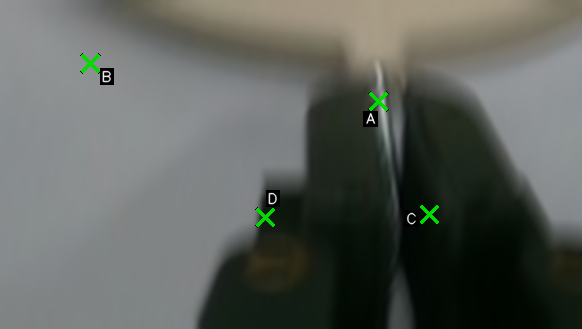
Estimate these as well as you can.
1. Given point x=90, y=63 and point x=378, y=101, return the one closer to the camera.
point x=378, y=101
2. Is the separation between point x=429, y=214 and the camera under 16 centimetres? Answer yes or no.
yes
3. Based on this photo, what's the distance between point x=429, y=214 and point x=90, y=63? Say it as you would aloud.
seven centimetres
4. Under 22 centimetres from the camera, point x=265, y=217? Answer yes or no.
yes
